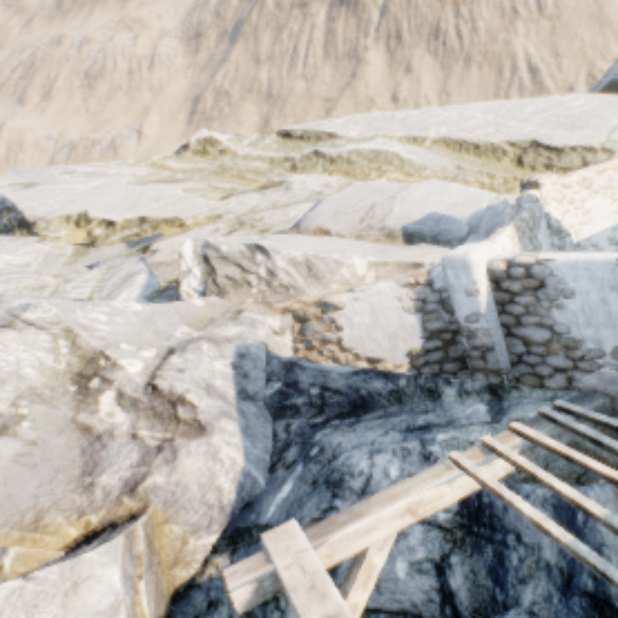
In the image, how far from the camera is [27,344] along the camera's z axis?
33.8 ft

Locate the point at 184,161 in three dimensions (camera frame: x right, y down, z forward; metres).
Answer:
(-3.51, -4.41, 22.16)

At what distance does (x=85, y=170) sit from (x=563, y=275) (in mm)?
15676

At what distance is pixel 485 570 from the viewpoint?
749 centimetres

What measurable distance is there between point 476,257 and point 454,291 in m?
0.71

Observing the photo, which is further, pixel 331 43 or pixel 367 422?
pixel 331 43

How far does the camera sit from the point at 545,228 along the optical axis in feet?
50.0

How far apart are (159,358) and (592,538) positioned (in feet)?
20.6

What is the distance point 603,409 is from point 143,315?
25.1 ft

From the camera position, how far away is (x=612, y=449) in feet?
14.9

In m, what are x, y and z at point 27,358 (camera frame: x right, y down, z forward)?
(-3.52, 0.62, 10.15)

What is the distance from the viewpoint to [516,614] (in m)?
7.06

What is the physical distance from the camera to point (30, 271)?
17.4 m

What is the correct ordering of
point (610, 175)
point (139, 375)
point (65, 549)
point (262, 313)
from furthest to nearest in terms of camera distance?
point (610, 175) → point (262, 313) → point (139, 375) → point (65, 549)

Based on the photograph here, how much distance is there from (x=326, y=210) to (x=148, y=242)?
4.96 m

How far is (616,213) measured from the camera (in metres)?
16.5

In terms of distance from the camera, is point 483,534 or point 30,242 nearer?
point 483,534

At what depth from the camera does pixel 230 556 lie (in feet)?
27.7

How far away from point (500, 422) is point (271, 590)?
4594 millimetres

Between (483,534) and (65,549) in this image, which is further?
(65,549)

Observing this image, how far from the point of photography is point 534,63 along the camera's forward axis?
49.4m

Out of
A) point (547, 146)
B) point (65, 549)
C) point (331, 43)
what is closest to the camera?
point (65, 549)

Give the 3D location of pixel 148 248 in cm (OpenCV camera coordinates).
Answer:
(-356, -143, 1757)
